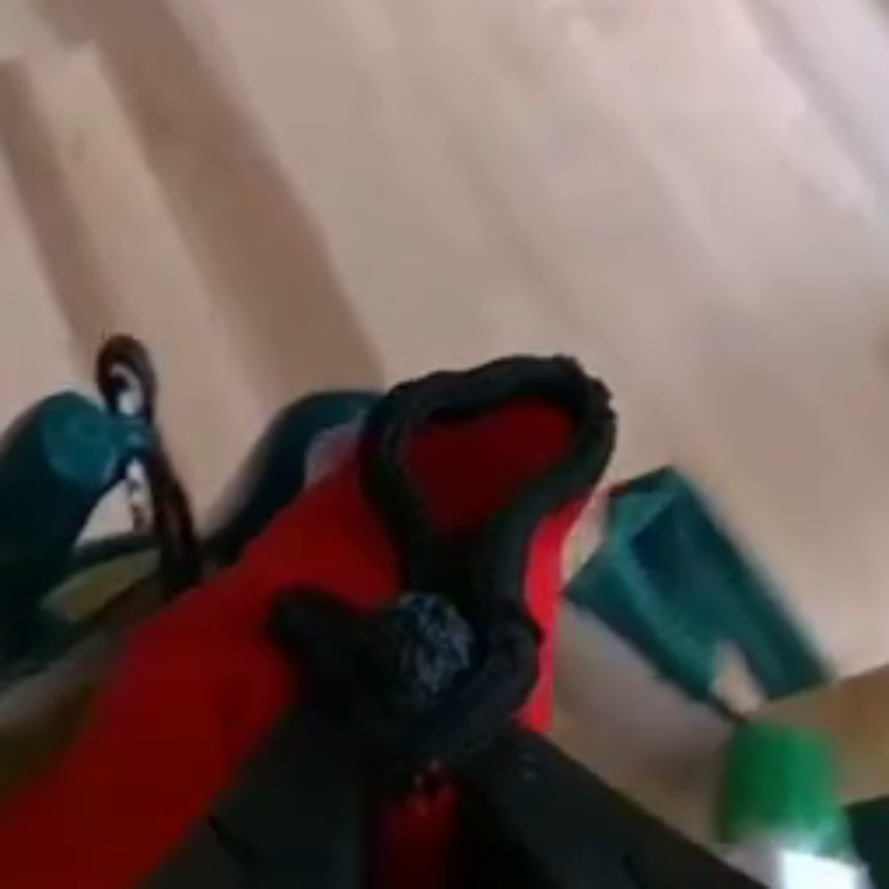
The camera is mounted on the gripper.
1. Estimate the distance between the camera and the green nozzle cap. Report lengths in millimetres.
143 mm
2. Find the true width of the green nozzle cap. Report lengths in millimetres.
13 mm
